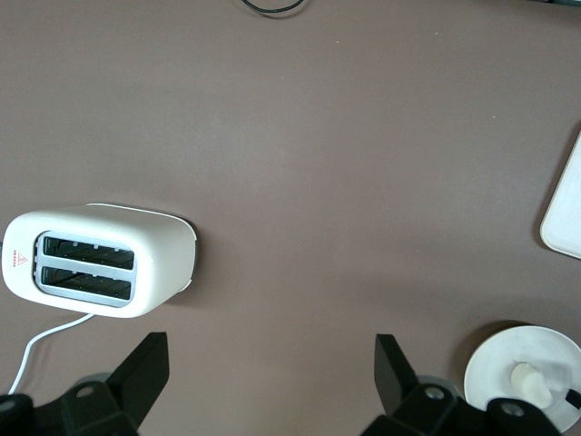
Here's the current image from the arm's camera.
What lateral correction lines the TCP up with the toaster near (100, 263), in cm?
25.2 cm to the left

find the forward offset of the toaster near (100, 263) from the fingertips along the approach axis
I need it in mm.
~308 mm

